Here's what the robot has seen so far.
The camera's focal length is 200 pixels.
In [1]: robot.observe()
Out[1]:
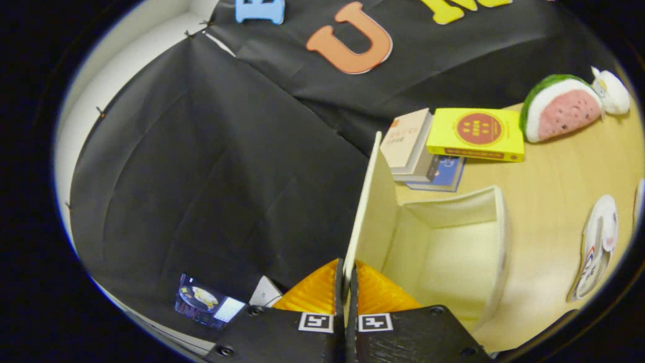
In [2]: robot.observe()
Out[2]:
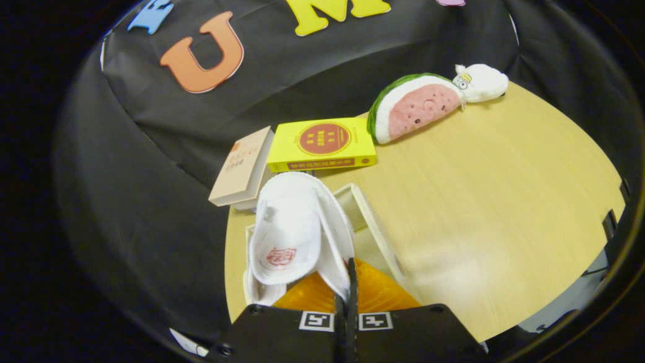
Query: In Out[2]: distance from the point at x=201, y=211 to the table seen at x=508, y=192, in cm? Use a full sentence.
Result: Measured in 3D, the distance from the point at x=201, y=211 to the table seen at x=508, y=192 is 104.9 centimetres.
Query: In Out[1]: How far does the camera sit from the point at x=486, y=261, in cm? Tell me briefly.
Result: The camera depth at the point at x=486, y=261 is 25.7 centimetres.
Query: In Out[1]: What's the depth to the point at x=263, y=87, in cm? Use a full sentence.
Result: Looking through the camera, the point at x=263, y=87 is about 81.5 centimetres away.
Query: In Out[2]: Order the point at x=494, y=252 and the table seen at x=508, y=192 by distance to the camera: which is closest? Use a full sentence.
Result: Of the point at x=494, y=252 and the table seen at x=508, y=192, the camera is closer to the point at x=494, y=252.
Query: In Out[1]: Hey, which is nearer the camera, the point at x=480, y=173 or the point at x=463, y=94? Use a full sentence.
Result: For the point at x=480, y=173 versus the point at x=463, y=94, closer to the camera is the point at x=480, y=173.
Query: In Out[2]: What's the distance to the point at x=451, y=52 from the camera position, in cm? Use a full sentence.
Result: From where the picture was taken, the point at x=451, y=52 is about 50.3 centimetres away.
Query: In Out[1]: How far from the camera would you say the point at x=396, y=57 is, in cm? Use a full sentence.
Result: In camera coordinates, the point at x=396, y=57 has a depth of 53.6 centimetres.
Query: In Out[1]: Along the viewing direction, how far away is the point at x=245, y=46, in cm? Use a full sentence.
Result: The distance between the lens and the point at x=245, y=46 is 72.3 centimetres.
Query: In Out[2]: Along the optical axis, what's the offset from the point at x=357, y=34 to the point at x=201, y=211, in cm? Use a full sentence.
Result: Depth-wise, the point at x=201, y=211 exceeds the point at x=357, y=34 by 29.7 centimetres.
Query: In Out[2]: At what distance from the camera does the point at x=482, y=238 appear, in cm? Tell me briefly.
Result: The camera depth at the point at x=482, y=238 is 24.5 centimetres.
